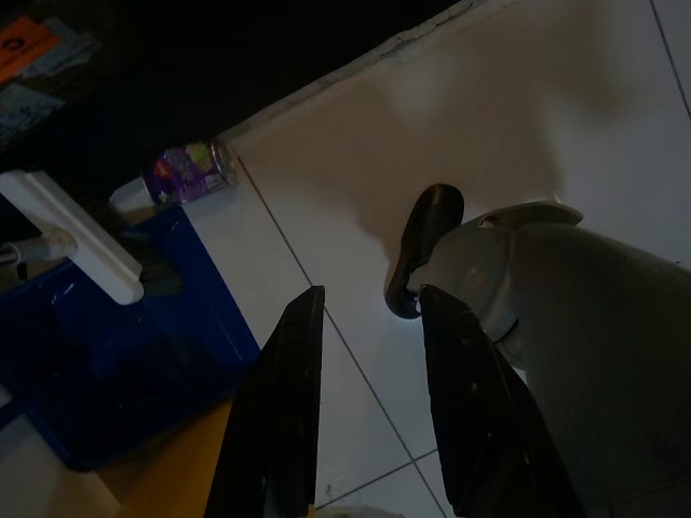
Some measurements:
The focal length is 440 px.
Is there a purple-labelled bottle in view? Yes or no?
yes
